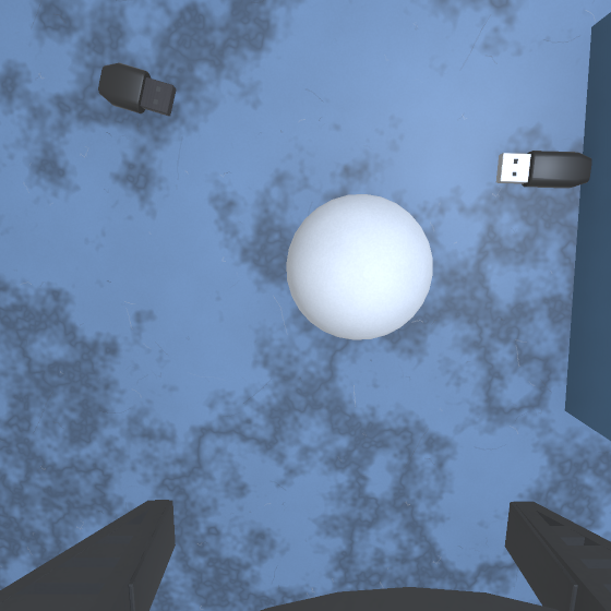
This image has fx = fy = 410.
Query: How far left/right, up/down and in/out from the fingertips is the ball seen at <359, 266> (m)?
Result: Right by 0.010 m, up by 0.057 m, forward by 0.048 m
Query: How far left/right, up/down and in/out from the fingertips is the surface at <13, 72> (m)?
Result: Left by 0.136 m, up by 0.136 m, forward by 0.111 m
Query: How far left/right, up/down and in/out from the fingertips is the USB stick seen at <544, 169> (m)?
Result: Right by 0.094 m, up by 0.093 m, forward by 0.095 m
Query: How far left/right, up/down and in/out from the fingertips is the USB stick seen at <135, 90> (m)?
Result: Left by 0.079 m, up by 0.126 m, forward by 0.101 m
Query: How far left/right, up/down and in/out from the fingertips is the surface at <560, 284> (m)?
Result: Right by 0.111 m, up by 0.043 m, forward by 0.101 m
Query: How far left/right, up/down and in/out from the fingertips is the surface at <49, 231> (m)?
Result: Left by 0.127 m, up by 0.067 m, forward by 0.108 m
